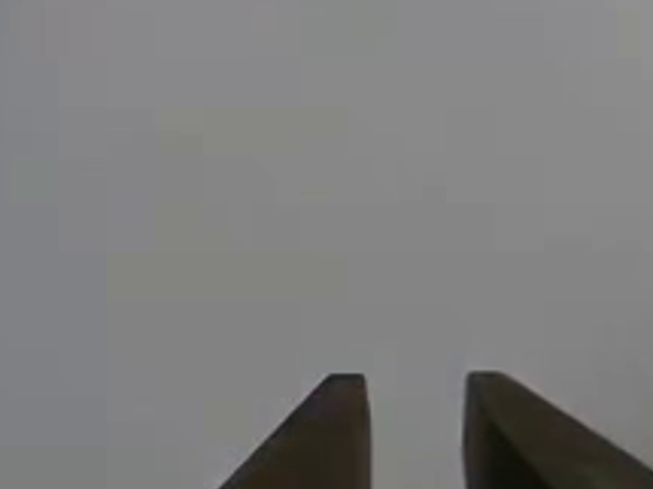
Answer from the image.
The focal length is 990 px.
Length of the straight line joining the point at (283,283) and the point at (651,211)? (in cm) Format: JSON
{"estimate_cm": 9.8}
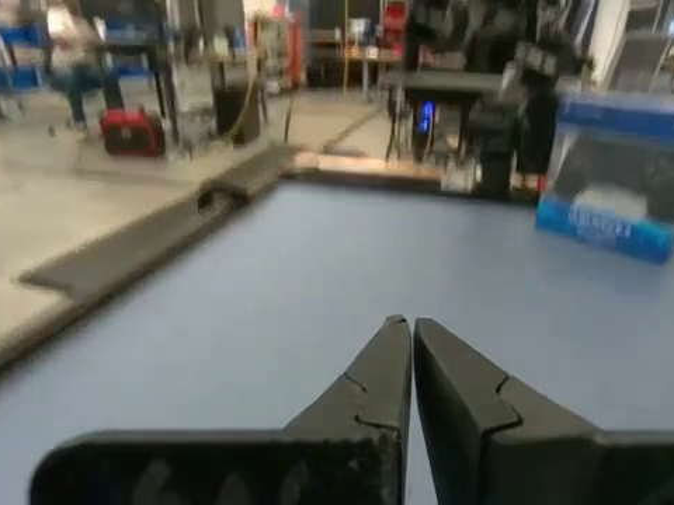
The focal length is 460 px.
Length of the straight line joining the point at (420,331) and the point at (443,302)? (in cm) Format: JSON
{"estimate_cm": 29.9}
